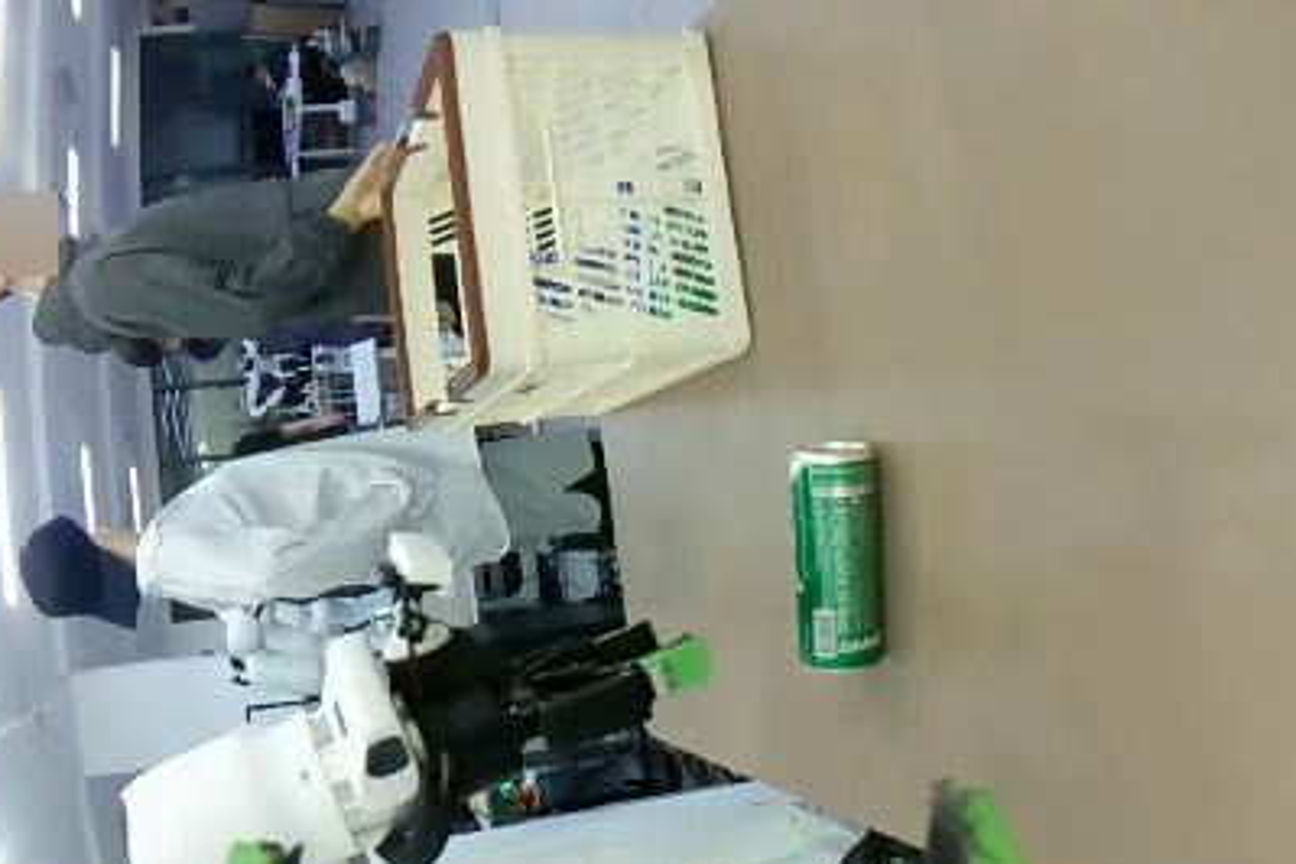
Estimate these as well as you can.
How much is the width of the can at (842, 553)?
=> ~5.1 cm.
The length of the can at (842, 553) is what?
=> ~13.2 cm.
